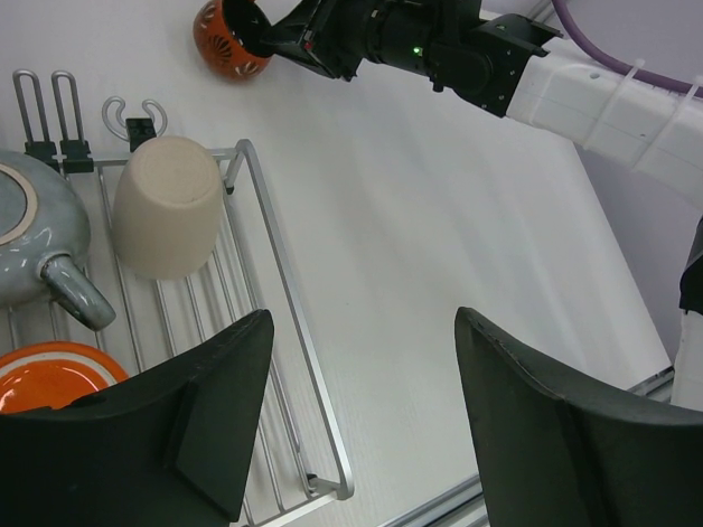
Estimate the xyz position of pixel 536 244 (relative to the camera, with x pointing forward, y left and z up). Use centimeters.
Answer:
(64.3, -27.5, 2.8)

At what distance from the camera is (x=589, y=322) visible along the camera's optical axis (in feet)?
2.09

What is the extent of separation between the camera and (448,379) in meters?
0.49

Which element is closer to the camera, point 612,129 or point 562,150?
point 612,129

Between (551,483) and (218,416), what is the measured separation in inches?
2.71

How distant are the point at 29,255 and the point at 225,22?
1.028ft

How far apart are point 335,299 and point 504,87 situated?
0.839 feet

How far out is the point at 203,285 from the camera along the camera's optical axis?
408 millimetres

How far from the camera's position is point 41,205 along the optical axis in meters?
0.25

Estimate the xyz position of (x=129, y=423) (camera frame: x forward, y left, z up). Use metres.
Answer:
(0.063, 0.032, -0.023)

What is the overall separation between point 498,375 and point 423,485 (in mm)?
395

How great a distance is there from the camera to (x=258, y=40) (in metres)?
0.47

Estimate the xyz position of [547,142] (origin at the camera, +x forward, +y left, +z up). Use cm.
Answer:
(75.0, -34.2, 21.0)

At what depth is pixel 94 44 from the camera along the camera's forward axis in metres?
0.44

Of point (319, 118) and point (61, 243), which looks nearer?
point (61, 243)

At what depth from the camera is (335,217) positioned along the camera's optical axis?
0.50 meters

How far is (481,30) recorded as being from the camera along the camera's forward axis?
34.3 centimetres

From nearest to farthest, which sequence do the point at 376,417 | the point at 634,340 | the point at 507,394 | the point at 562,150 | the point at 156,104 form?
the point at 507,394 < the point at 156,104 < the point at 376,417 < the point at 634,340 < the point at 562,150

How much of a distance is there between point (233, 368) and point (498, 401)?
0.06 metres

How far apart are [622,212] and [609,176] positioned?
71mm

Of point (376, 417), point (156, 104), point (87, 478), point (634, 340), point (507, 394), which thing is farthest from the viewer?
point (634, 340)

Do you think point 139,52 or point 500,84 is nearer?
point 500,84

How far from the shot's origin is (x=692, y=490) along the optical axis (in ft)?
0.15
